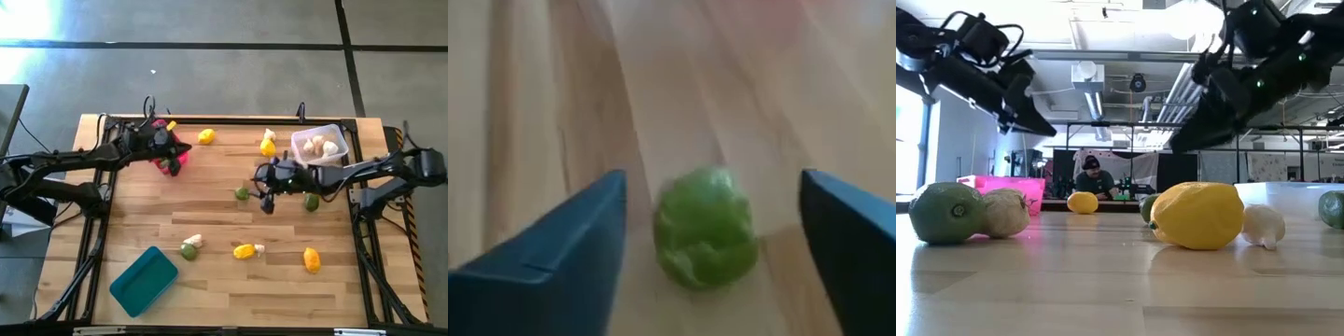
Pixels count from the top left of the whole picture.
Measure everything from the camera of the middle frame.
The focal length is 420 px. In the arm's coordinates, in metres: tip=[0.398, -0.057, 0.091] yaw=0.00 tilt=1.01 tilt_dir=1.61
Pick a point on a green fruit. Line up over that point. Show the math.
Green fruit: pixel (703, 229)
Going straight down, the gripper lands at: (718, 265)
Offset right in the picture ≈ -0.006 m
Offset up in the picture ≈ 0.012 m
Picture right, in the arm's axes = (cos(yaw), sin(yaw)) = (cos(0.00), sin(0.00)) = (1.000, 0.000)
Picture up, in the arm's axes = (-sin(yaw), cos(yaw)) = (0.000, 1.000)
Move = offset right * picture right + offset up * picture up = -0.006 * (1.000, 0.000) + 0.012 * (0.000, 1.000) = (-0.006, 0.012) m
Target = tip + move = (0.398, -0.057) + (-0.006, 0.012) = (0.392, -0.045) m
Distance to move = sqrt((-0.006)^2 + 0.012^2) = 0.013 m
Lined up before moving (within 0.02 m)? 0.013 < 0.02, so yes
